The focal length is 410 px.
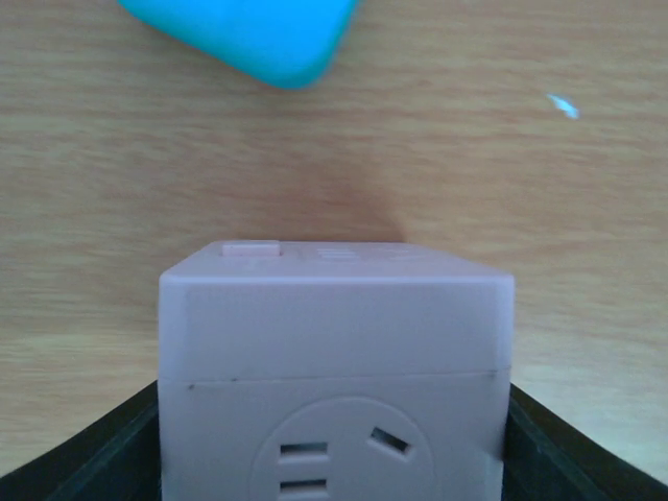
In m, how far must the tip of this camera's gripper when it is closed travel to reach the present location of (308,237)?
0.048

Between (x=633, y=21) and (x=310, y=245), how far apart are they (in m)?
0.114

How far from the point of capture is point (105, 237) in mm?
126

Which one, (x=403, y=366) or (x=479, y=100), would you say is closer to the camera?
(x=403, y=366)

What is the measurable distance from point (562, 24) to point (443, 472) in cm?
12.5

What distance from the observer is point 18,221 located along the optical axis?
126 millimetres

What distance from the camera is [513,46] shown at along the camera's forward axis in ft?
0.390

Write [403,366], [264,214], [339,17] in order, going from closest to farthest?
[403,366] < [339,17] < [264,214]

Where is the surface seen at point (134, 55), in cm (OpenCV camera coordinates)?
(-5.8, -5.7, 12.0)

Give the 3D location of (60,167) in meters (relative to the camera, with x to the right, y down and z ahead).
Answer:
(-0.083, -0.024, 0.124)

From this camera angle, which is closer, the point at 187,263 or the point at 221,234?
the point at 187,263

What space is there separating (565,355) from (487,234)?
0.153 feet

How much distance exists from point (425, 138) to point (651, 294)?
87mm

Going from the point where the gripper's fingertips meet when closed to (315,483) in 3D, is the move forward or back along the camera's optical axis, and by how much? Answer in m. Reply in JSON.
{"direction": "back", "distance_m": 0.032}

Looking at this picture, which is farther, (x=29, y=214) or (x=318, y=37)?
(x=29, y=214)

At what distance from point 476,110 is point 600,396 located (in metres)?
0.099

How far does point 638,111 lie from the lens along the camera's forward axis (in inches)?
4.75

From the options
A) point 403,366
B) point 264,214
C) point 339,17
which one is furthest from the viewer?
point 264,214

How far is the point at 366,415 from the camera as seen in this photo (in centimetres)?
6.2

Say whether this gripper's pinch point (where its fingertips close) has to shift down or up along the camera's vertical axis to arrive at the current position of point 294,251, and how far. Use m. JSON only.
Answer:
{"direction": "up", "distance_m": 0.033}

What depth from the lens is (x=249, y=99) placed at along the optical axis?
0.398 feet

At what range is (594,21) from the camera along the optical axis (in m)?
0.118

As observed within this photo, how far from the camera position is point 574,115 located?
121 mm

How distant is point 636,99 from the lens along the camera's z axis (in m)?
0.120

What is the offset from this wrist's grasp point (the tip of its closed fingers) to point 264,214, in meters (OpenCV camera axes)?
(-0.021, -0.044, 0.030)

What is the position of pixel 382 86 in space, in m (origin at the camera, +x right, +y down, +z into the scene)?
(0.015, -0.048, 0.121)
